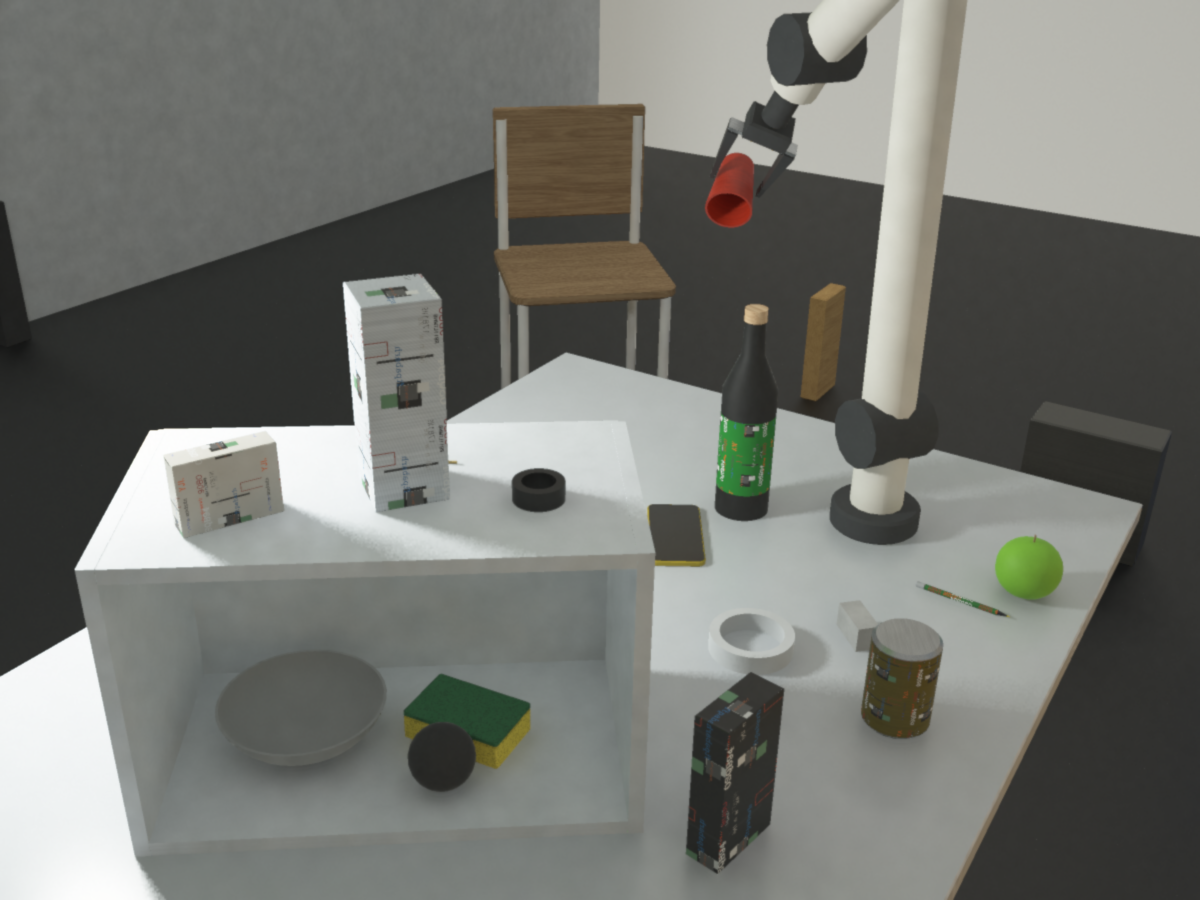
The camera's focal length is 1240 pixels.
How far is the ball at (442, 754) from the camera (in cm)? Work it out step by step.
True size ~ 6.5 cm
Opposite edges: (442, 722), (442, 791)
Apparent size = 791 - 722 = 69 px
Distance from the camera = focal length * true size / apparent size = 1240 * 6.5 / 69 = 116.8 cm
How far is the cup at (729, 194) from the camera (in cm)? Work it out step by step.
True size ~ 11.1 cm
Opposite edges: (728, 226), (731, 153)
Apparent size = sqrt((731 - 728)**2 + (226 - 153)**2) = 73 px
Distance from the camera = focal length * true size / apparent size = 1240 * 11.1 / 73 = 188.5 cm
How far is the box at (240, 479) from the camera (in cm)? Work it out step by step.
True size ~ 9.3 cm
Opposite edges: (170, 496), (279, 471)
Apparent size = sqrt((279 - 170)**2 + (496 - 471)**2) = 112 px
Distance from the camera = focal length * true size / apparent size = 1240 * 9.3 / 112 = 103.0 cm
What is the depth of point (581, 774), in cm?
124.8
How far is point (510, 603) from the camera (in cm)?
137.2
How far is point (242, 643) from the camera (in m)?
1.368
